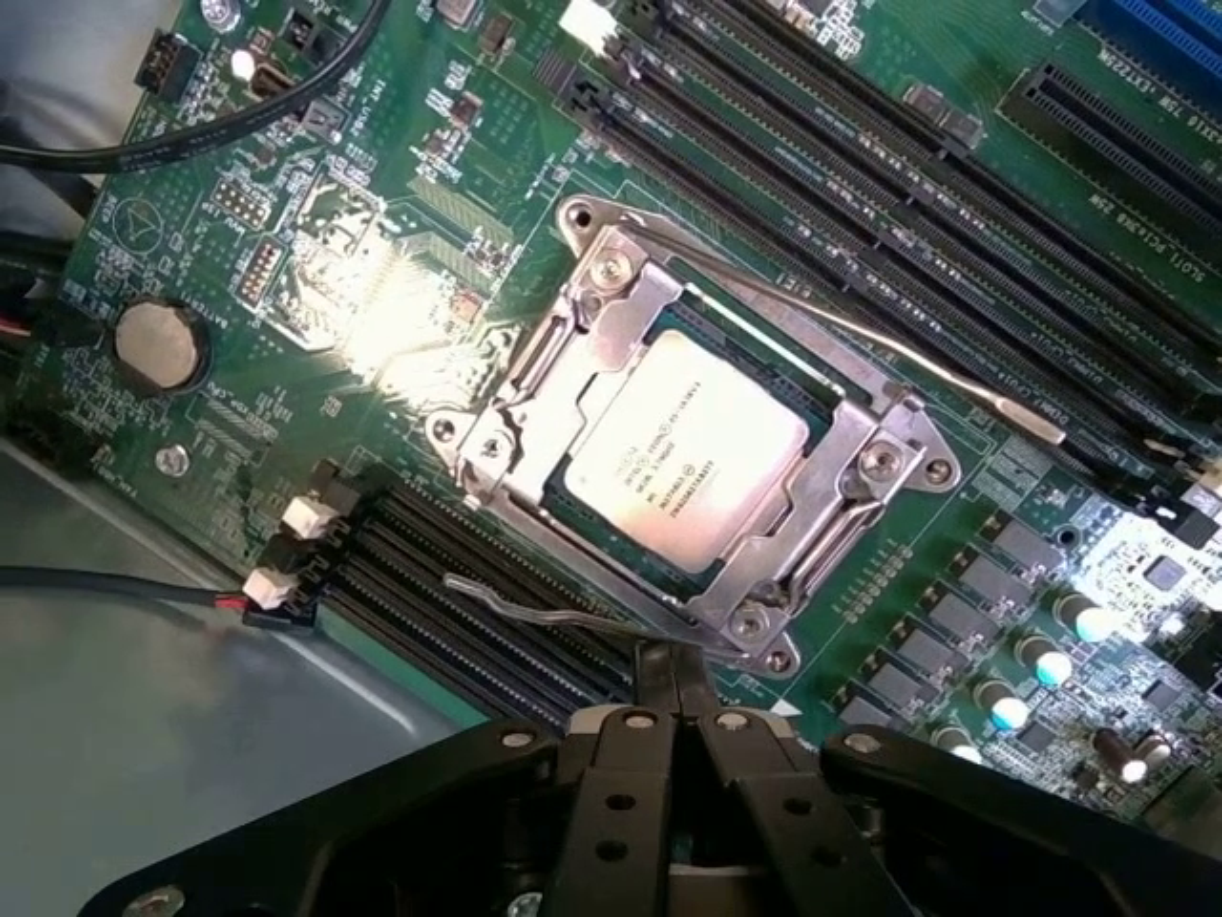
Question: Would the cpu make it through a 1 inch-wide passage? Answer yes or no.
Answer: no

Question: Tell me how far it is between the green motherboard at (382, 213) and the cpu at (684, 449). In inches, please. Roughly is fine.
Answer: roughly 3 inches

